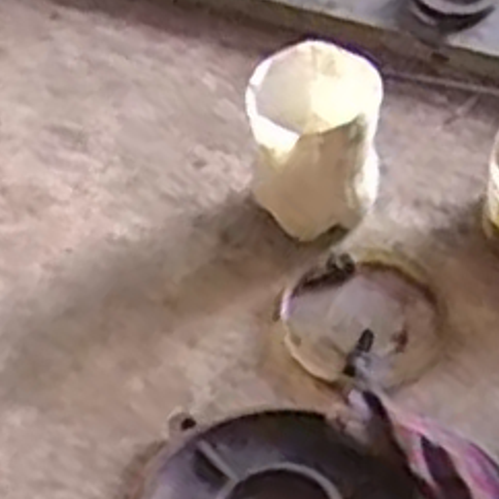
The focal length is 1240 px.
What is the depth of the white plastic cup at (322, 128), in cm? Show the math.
Edges: (313, 40), (313, 241)
Real size ~ 15.0 cm
Apparent size = 241 - 40 = 201 px
Distance from the camera = focal length * real size / apparent size = 1240 * 15.0 / 201 = 92.5 cm
